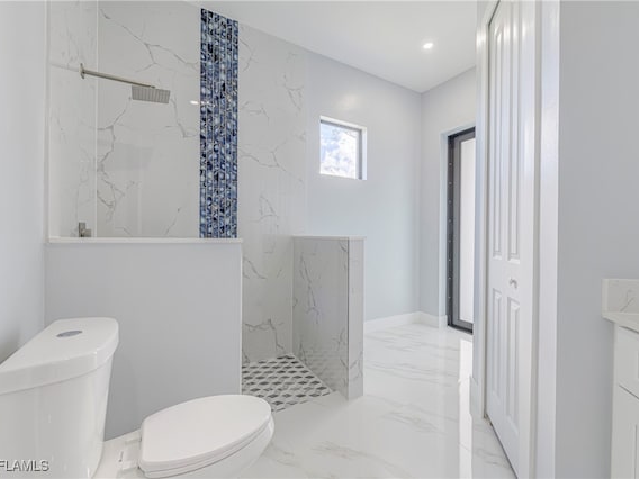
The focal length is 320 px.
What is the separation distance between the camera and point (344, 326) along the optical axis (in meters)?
2.01

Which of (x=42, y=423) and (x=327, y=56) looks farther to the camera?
(x=327, y=56)

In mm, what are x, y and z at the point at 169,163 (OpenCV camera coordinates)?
(-1103, -560, 2377)

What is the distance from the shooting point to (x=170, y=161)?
7.81ft

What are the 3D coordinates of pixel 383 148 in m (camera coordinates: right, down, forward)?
(0.72, -1.02, 3.54)

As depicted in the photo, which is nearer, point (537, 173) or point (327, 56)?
point (537, 173)

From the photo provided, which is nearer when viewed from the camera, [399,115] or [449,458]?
[449,458]

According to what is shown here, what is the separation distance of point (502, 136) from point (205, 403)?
68.1 inches

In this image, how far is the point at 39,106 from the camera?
49.0 inches

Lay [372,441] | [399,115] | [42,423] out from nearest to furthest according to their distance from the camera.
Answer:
[42,423] → [372,441] → [399,115]

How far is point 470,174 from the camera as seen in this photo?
3.44m

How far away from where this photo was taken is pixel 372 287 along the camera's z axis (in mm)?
3470

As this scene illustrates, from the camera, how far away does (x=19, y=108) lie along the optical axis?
3.41ft

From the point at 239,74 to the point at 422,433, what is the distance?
283cm

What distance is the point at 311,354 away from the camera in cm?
248

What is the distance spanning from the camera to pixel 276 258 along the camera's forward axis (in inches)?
111

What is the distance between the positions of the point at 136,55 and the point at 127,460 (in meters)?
2.46

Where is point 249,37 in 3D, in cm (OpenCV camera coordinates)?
(-58, -168, 265)

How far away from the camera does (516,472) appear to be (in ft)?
4.25

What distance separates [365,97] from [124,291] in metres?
2.95

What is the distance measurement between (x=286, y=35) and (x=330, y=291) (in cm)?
223

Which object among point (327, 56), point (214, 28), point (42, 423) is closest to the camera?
point (42, 423)

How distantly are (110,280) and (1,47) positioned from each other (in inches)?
33.5
